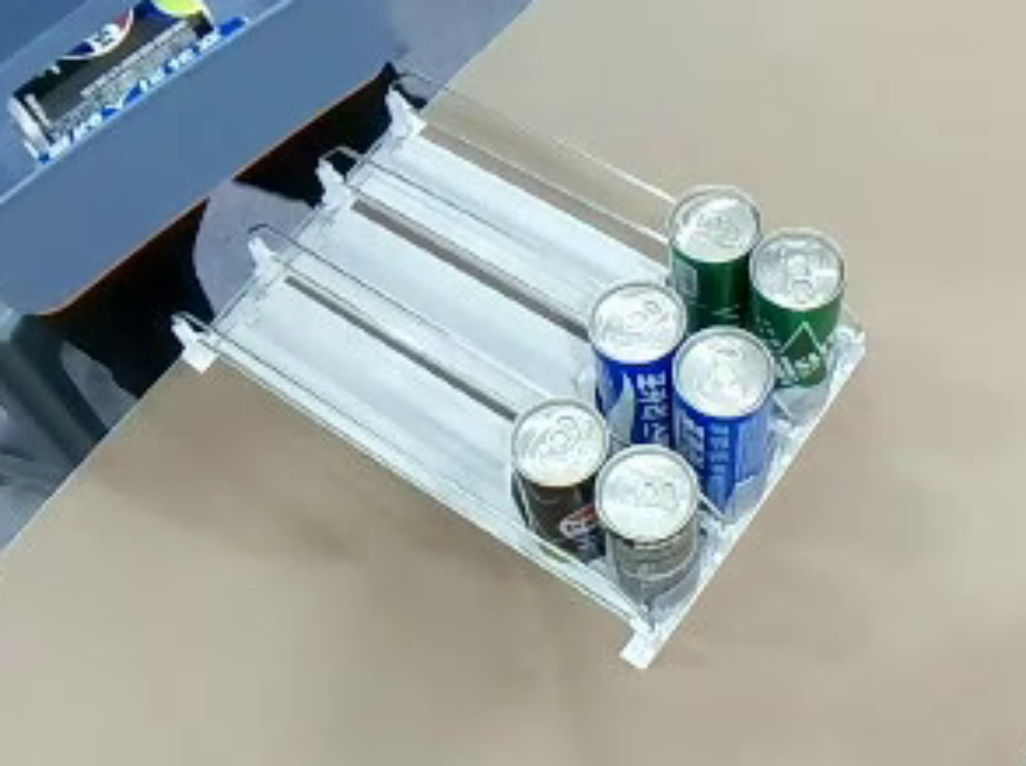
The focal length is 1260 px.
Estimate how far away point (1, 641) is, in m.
0.764
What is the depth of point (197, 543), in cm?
77.7
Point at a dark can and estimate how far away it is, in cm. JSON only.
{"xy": [558, 445], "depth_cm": 64.1}
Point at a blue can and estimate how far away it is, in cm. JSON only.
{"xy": [723, 372], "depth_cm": 62.7}
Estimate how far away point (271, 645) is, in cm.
74.4
